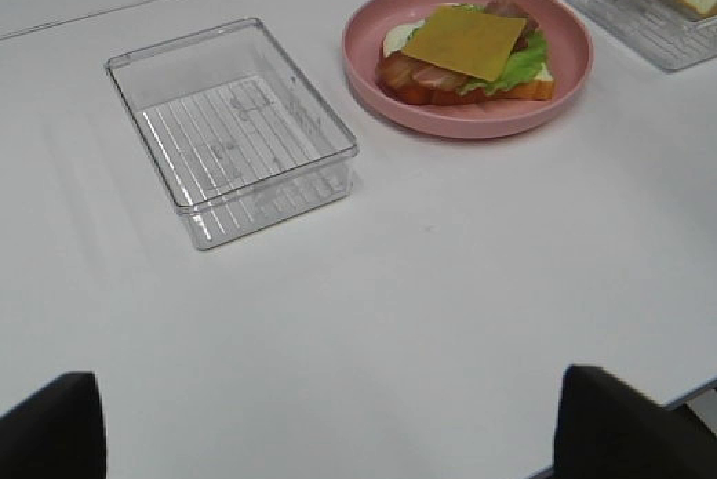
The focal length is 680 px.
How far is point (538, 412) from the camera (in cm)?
38.4
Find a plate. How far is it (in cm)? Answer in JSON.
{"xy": [406, 4], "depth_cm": 63.5}
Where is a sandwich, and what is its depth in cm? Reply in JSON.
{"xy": [466, 54], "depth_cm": 54.6}
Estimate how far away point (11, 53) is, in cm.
64.1
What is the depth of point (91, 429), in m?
0.114
